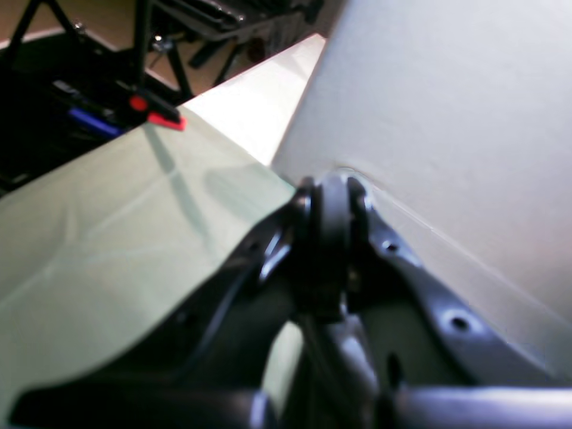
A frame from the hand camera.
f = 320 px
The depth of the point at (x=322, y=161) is 21.2 inches.
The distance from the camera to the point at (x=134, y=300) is 15.0 inches.
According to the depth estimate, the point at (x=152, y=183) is 19.6 inches from the camera.
